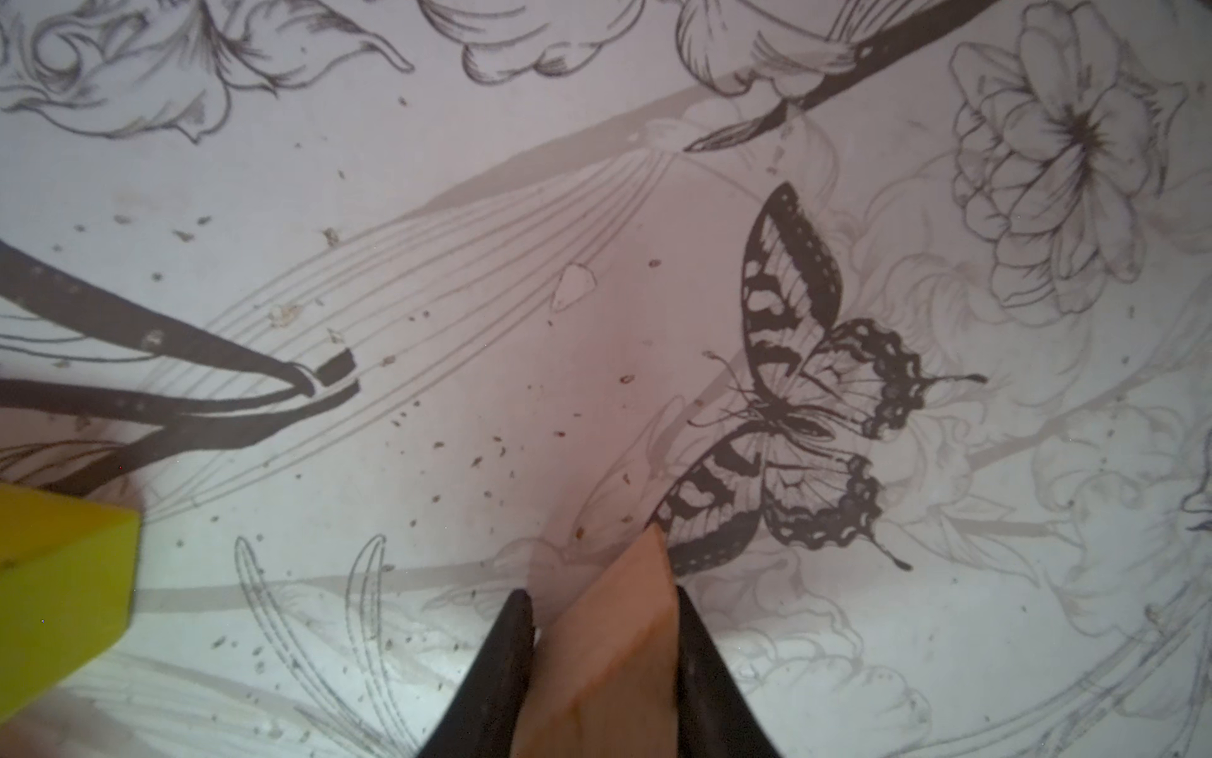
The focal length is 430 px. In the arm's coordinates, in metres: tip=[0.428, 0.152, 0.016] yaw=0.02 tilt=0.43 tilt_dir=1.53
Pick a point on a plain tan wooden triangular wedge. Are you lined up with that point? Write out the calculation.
Plain tan wooden triangular wedge: pixel (610, 655)
Where the gripper would land: (597, 614)
Error right in the image ≈ 0.001 m
Error up in the image ≈ 0.005 m, after correcting for the viewing angle (in raw pixels, the point is below the landing spot)
Image right, in the arm's axes = (cos(yaw), sin(yaw)) = (cos(0.02), sin(0.02)) = (1.000, 0.020)
Image up, in the arm's axes = (-sin(yaw), cos(yaw)) = (-0.020, 1.000)
Move = error right * image right + error up * image up = 0.001 * (1.000, 0.020) + 0.005 * (-0.020, 1.000) = (0.001, 0.005) m
Goal = tip + move = (0.428, 0.152) + (0.001, 0.005) = (0.429, 0.157) m
Length of the move = sqrt(0.001^2 + 0.005^2) = 0.005 m
Lined up (within 0.02 m)? 0.005 < 0.02, so yes
